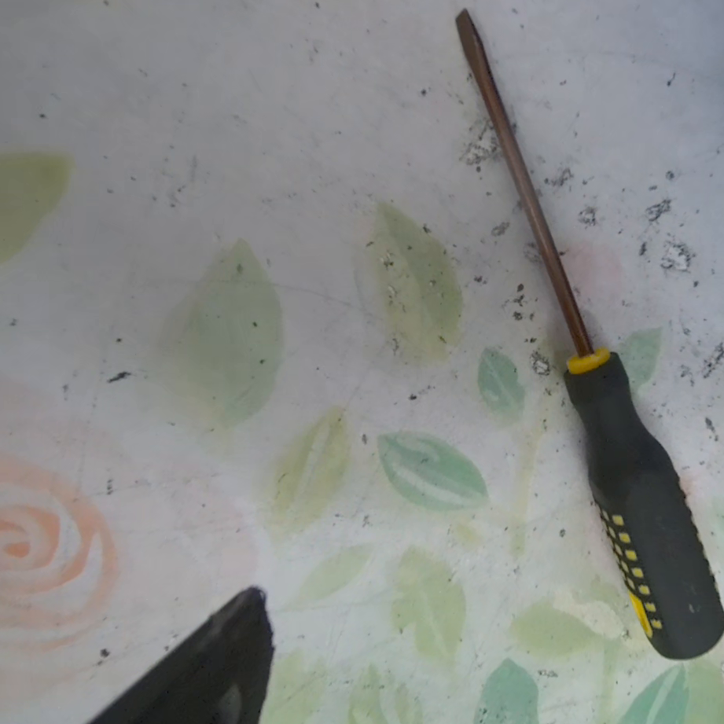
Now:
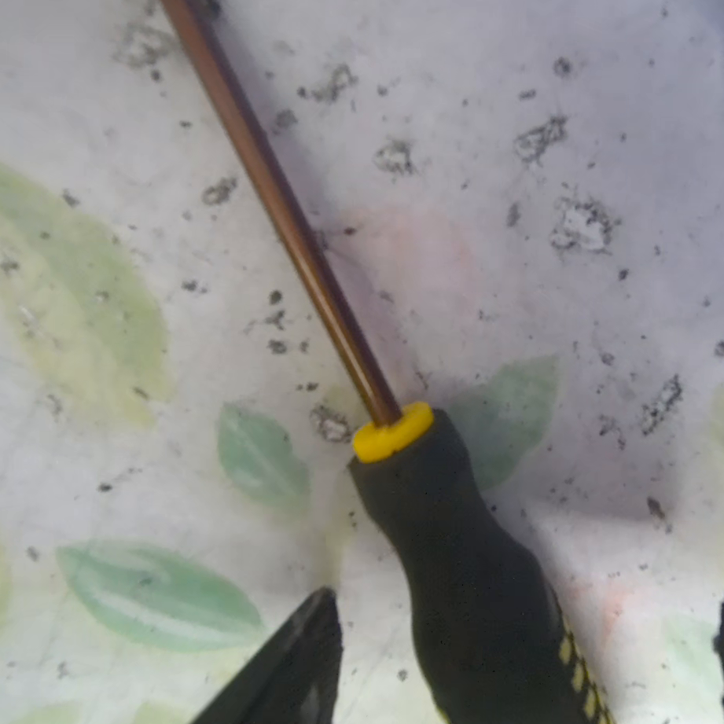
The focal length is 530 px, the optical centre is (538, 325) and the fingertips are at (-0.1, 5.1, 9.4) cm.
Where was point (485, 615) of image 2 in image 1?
[643, 461]
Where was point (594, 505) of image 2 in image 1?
[676, 420]
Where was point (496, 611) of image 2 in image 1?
[648, 459]
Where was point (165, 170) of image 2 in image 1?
[475, 217]
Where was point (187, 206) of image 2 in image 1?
[483, 236]
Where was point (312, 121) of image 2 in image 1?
[549, 195]
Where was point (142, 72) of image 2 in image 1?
[472, 167]
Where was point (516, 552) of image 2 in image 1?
[649, 434]
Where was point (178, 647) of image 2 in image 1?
[436, 507]
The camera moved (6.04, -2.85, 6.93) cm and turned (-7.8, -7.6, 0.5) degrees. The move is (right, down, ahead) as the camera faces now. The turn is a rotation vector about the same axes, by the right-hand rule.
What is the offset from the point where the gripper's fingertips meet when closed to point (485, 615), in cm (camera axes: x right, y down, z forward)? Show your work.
Match in image 1: (643, 461)
Lens distortion: small
With the camera's turn undone = (643, 461) rotated by (7.8, 7.6, -0.5) degrees = (716, 388)
Disparity in x = 716 - 485 = 231 px
Pixels from centre = 716 - 538 = 178 px
Depth = (focal length × move right - pixels from centre × move ahead) / disparity = (530 × 6.04 - 178 × 6.93) / 231 = (3201.2 - 1233.54) / 231 = 1967.66 / 231 = 8.5 cm
Right of the camera ≈ -0.9 cm
Down from the camera ≈ 4.4 cm
Offset = (right, down, depth) - fingertips = (-0.9, 4.4, 8.5) - (-0.1, 5.1, 9.4) = (-0.8, -0.7, -0.9) cm
Between the fingers? maybe
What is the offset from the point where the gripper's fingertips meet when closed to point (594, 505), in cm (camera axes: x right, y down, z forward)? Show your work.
Match in image 1: (676, 420)
Lens distortion: small
With the camera's turn undone = (676, 420) rotated by (7.8, 7.6, -0.5) degrees = (752, 348)
Disparity in x = 752 - 594 = 158 px
Pixels from centre = 752 - 538 = 214 px
Depth = (focal length × move right - pixels from centre × move ahead) / disparity = (530 × 6.04 - 214 × 6.93) / 158 = (3201.2 - 1483.02) / 158 = 1718.18 / 158 = 10.9 cm
Right of the camera ≈ 1.2 cm
Down from the camera ≈ 3.5 cm
Offset = (right, down, depth) - fingertips = (1.2, 3.5, 10.9) - (-0.1, 5.1, 9.4) = (1.3, -1.6, 1.5) cm
Between the fingers? no
